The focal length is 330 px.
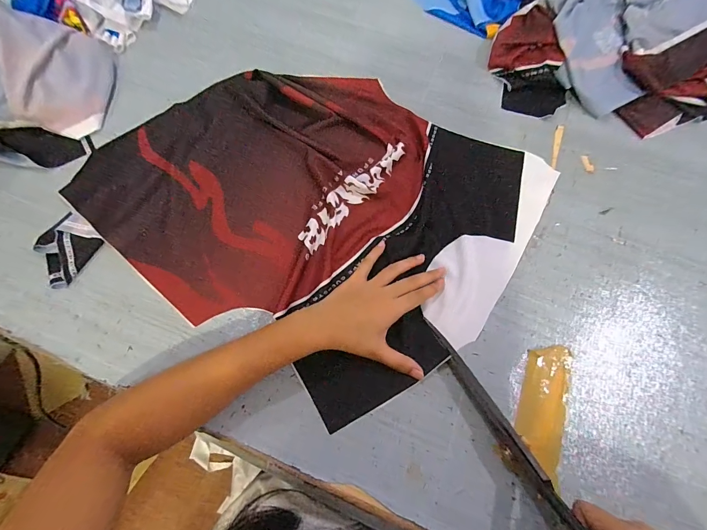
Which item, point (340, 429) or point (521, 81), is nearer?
point (340, 429)

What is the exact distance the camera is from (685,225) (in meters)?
0.436

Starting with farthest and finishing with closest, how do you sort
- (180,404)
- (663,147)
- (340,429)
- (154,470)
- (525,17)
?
(154,470)
(525,17)
(663,147)
(340,429)
(180,404)

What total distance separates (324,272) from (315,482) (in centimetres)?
21.3

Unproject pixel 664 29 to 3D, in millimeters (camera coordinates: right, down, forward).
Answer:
(478, -362, 514)

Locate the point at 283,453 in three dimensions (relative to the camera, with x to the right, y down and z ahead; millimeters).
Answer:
(-69, 187, 331)

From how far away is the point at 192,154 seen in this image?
453mm

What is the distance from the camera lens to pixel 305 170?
17.55 inches

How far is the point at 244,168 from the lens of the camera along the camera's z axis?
0.449 meters

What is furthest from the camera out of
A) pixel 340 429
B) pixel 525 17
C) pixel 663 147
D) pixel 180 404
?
pixel 525 17

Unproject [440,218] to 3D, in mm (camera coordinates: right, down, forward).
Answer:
(112, -61, 431)

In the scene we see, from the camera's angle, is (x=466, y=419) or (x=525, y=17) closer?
(x=466, y=419)

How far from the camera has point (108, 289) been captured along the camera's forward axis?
0.390 metres

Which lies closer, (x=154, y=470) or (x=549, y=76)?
(x=549, y=76)

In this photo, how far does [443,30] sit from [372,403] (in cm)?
59.8

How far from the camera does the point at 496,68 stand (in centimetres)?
52.9

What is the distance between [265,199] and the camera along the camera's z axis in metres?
0.440

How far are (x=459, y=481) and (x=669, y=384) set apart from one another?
0.257 metres

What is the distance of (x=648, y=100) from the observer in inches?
19.82

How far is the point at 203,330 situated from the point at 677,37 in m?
0.802

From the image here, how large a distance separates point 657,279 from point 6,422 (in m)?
1.718

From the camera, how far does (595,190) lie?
455mm

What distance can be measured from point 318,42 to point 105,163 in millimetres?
378
